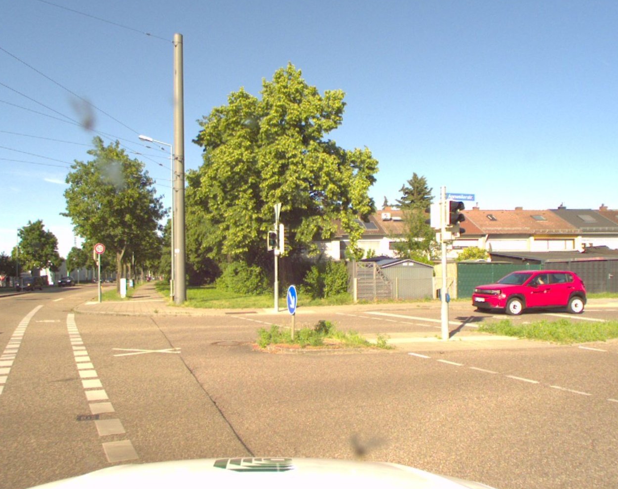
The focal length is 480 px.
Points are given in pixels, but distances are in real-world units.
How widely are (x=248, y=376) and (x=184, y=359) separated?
78.1 inches

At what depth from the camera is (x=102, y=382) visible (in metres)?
6.32

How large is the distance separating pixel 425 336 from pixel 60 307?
63.3 feet

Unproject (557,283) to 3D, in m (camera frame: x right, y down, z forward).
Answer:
(8.69, 1.43, 18.40)

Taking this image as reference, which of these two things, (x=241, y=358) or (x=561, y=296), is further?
(x=561, y=296)

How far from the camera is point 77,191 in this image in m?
36.0

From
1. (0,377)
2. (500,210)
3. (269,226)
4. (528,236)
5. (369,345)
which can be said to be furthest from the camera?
(500,210)

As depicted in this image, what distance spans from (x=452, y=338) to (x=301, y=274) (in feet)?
55.4

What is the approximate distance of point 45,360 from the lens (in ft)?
25.8

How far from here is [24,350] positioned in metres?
8.71

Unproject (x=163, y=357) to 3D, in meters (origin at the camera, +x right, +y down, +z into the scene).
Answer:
(-2.75, 2.07, 8.51)

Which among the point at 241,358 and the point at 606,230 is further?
the point at 606,230

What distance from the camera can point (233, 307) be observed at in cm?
2017

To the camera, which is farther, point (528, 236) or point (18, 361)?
point (528, 236)

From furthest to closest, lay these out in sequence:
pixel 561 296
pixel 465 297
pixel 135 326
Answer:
pixel 465 297 > pixel 561 296 > pixel 135 326

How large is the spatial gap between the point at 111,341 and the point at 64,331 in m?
2.72

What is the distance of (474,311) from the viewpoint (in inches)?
735

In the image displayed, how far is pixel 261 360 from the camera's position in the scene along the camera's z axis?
8.34 m

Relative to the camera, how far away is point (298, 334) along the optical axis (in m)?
10.3

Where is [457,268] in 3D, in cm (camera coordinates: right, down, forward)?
(679, 117, 2377)

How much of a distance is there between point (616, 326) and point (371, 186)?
13526mm

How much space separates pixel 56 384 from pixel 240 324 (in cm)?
836

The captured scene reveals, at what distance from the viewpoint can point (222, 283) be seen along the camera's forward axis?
131 ft
